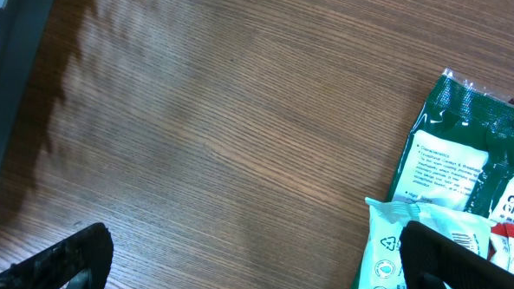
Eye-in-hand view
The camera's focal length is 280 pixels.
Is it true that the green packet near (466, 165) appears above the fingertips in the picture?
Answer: yes
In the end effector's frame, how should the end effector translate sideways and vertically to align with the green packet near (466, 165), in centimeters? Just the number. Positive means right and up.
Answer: 15, -3
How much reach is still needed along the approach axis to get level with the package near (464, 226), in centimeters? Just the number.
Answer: 7
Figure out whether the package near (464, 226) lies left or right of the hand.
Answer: right
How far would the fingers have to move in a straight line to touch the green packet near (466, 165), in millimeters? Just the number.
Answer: 183
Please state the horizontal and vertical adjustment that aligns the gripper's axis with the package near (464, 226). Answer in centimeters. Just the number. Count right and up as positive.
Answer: 14, -6
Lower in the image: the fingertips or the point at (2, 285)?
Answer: the point at (2, 285)
